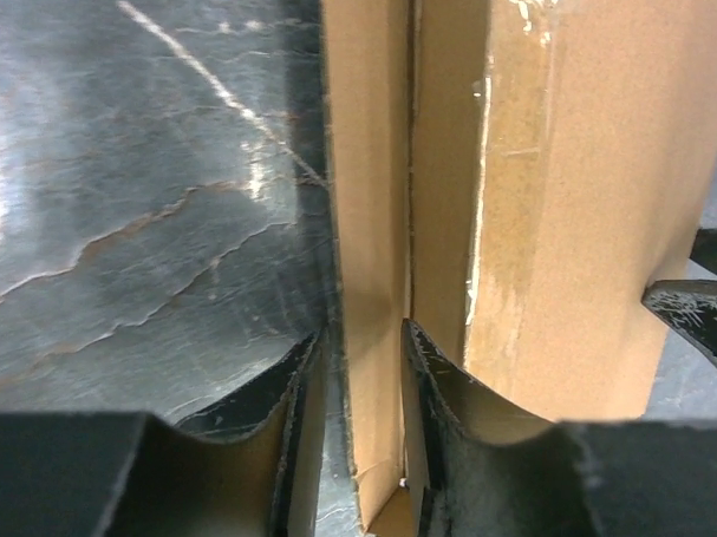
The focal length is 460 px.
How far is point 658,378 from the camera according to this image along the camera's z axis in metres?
0.296

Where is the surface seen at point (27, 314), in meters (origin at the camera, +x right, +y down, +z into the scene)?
(-0.077, 0.011, 0.109)

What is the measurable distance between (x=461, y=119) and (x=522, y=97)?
1.5cm

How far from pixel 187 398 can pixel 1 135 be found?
8.0cm

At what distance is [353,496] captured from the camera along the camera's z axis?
18.8 cm

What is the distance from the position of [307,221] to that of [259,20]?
0.052m

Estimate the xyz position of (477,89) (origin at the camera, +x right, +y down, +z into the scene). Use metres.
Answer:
(0.027, -0.040, 0.103)

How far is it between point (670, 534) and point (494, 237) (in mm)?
97

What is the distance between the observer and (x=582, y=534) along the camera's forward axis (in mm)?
31

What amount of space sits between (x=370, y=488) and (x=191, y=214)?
0.123 meters

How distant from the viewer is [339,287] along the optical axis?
0.446 ft

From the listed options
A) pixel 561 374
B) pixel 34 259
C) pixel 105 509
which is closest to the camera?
pixel 105 509

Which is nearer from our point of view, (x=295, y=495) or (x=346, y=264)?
(x=295, y=495)

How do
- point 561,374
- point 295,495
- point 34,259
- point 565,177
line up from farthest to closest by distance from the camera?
point 561,374 → point 565,177 → point 34,259 → point 295,495

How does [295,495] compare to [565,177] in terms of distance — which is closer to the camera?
[295,495]

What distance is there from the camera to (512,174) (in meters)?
0.116

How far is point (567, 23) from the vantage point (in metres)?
0.109

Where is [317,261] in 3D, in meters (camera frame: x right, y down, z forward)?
(-0.013, -0.002, 0.142)

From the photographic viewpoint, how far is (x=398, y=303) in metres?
0.146

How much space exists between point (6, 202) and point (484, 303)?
116 mm

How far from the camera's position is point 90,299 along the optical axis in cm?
11.4

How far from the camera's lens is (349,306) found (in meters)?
0.137

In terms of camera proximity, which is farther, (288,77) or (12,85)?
(288,77)
